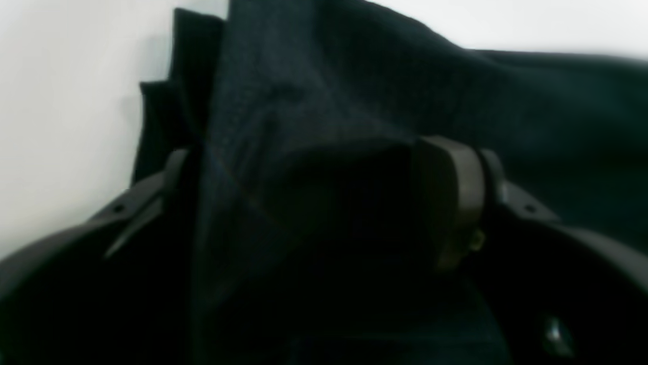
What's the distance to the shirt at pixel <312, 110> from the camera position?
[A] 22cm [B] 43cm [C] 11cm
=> [C]
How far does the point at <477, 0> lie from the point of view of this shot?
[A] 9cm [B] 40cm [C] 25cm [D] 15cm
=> [D]
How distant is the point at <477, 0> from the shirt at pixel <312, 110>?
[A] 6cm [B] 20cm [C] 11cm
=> [C]
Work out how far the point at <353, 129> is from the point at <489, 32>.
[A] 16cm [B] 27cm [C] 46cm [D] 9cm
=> [D]
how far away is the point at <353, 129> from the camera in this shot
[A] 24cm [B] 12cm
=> [B]
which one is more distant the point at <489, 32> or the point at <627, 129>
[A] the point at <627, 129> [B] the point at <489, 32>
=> [B]
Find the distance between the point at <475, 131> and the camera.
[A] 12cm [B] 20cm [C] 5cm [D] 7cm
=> [A]
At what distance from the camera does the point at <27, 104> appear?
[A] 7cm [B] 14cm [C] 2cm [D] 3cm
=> [B]
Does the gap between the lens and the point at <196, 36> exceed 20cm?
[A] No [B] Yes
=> [A]
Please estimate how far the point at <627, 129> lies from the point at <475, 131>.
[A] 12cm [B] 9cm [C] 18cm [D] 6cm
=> [D]
